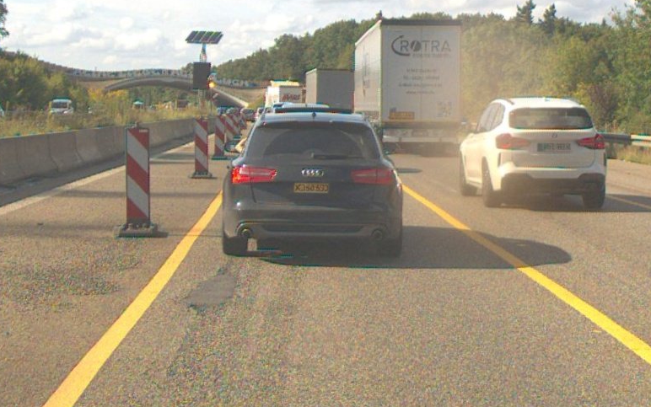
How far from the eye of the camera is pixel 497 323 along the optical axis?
385 inches

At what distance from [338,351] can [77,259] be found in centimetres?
545

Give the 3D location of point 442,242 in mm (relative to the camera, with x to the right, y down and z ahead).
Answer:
(1338, 420, 15702)

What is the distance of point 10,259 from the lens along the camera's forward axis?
13361 millimetres

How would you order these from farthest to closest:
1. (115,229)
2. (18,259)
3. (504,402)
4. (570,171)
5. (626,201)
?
(626,201) > (570,171) > (115,229) > (18,259) > (504,402)

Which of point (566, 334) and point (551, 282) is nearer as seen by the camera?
point (566, 334)

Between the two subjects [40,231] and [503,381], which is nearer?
[503,381]

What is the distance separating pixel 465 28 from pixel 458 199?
19.4 metres

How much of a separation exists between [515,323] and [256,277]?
3268 mm

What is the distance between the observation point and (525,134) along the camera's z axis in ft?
67.1

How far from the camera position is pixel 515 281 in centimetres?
1216

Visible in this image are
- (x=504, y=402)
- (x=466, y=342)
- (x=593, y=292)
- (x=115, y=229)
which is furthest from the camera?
(x=115, y=229)

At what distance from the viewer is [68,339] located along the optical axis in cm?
905

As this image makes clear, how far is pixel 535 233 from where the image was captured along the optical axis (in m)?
16.7

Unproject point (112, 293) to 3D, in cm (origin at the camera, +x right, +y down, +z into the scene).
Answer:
(-173, 70, 1113)

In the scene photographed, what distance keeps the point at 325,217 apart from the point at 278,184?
54 centimetres

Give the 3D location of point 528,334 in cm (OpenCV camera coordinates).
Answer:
(139, 85, 941)

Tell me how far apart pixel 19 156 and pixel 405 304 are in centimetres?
1732

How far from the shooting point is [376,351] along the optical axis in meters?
8.66

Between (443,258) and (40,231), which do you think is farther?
(40,231)

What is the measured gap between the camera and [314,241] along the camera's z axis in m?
13.3

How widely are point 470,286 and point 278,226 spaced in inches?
83.9

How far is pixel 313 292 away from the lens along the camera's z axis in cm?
1138
